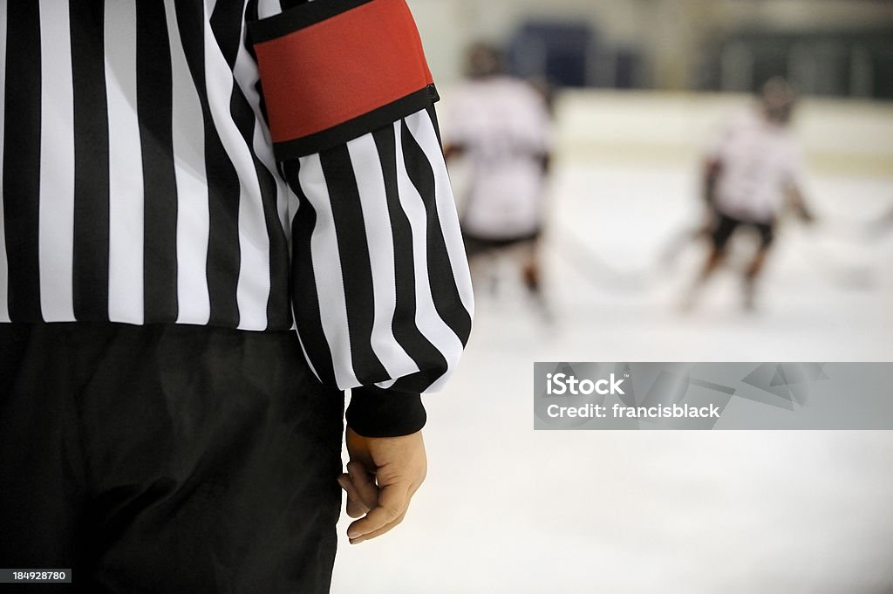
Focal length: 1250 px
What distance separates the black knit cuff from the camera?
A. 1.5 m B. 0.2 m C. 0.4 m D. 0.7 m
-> A. 1.5 m
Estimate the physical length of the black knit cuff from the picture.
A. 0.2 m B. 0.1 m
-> B. 0.1 m
